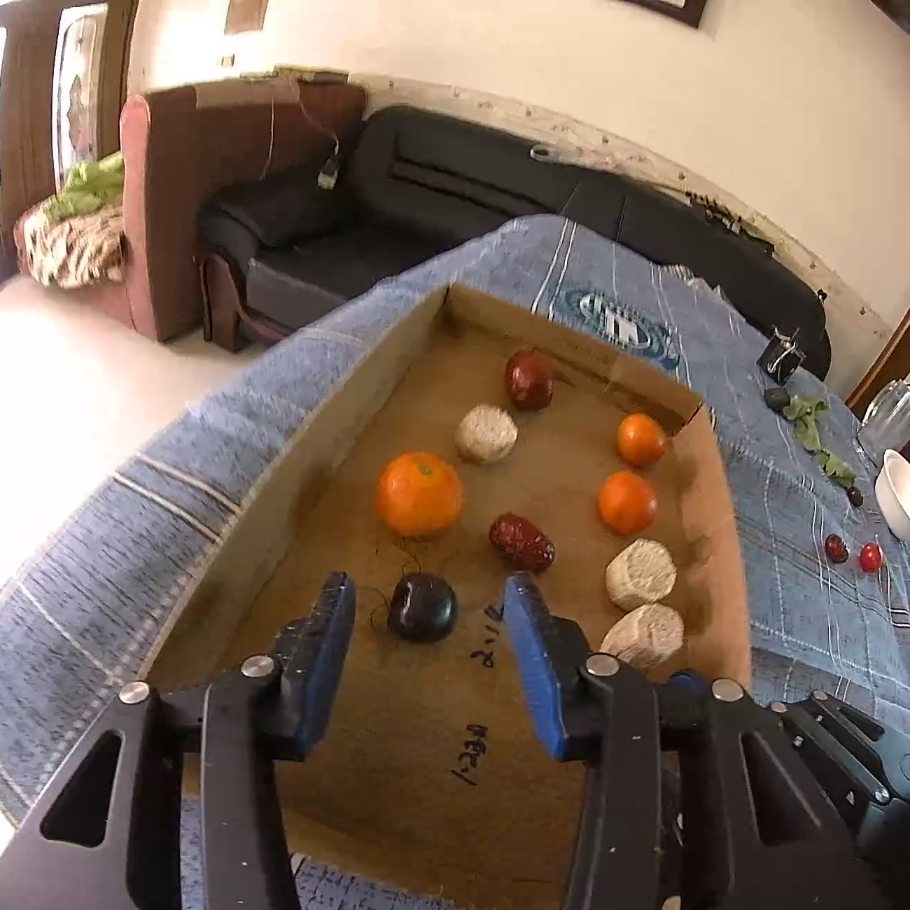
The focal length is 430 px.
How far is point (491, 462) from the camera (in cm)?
21.5
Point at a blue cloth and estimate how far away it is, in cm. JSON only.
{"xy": [104, 627], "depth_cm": 11.8}
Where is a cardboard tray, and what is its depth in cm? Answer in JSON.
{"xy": [376, 803], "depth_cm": 11.1}
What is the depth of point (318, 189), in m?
1.197
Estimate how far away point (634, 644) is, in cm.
14.0
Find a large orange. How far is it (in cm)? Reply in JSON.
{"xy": [419, 494], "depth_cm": 16.6}
